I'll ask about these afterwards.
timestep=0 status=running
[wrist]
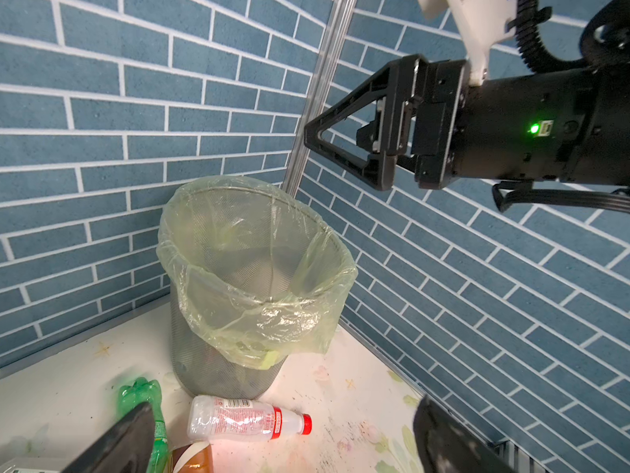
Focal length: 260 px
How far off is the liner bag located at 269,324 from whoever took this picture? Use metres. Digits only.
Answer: 0.260
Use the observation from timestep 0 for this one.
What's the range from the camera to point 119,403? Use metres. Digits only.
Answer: 0.343
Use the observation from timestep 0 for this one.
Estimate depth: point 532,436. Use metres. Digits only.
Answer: 0.592
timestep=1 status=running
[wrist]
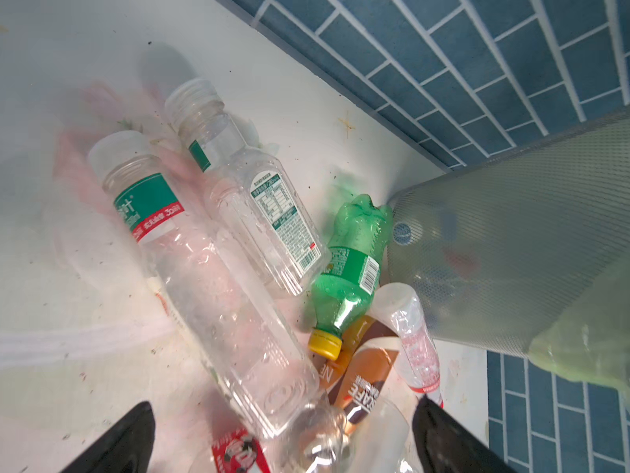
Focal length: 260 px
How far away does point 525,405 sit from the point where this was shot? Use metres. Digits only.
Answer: 0.595
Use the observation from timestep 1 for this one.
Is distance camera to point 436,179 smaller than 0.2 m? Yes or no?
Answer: No
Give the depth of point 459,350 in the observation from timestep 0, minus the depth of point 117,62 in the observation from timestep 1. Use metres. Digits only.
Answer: 0.437
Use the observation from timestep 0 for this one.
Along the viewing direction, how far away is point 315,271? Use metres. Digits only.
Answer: 0.453
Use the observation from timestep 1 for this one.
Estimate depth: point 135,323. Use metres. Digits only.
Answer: 0.174
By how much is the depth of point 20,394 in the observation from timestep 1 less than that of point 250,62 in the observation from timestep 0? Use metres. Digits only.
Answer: 0.356
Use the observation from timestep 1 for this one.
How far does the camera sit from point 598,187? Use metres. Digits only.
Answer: 0.238
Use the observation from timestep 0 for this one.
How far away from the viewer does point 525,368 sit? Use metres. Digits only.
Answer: 0.568
